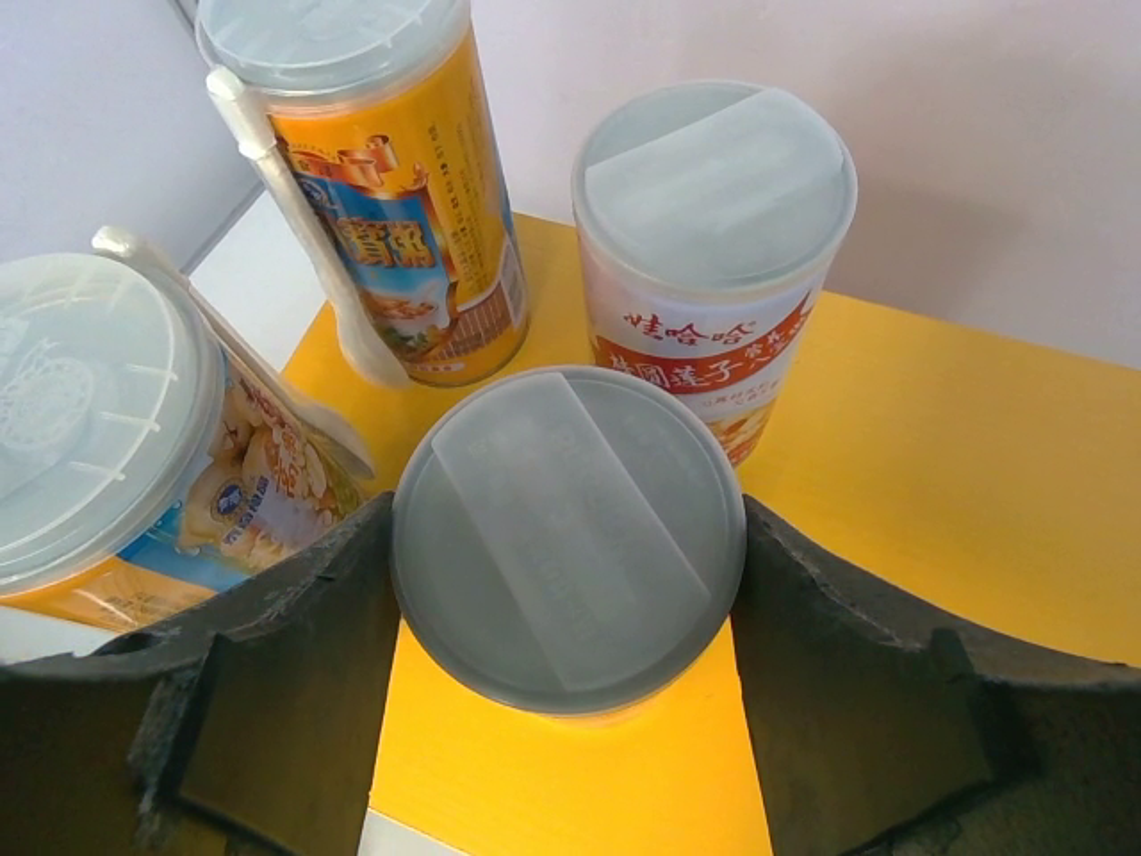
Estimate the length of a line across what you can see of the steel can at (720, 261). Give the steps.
Actual size ≈ 6.2 cm
Opposite edges: (574, 201), (813, 300)
Size in the image = √((813 − 574)² + (300 − 201)²) = 259 px
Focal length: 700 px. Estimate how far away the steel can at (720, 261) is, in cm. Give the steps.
Distance from the camera = focal length × actual size ÷ size in the image = 700 × 6.2 ÷ 259 = 16.8 cm
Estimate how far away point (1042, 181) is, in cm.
46.2
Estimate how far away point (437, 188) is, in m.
0.19
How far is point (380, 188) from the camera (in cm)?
18.3
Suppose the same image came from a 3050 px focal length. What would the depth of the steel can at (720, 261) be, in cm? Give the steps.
Distance from the camera = focal length × actual size ÷ size in the image = 3050 × 6.2 ÷ 259 = 73.0 cm
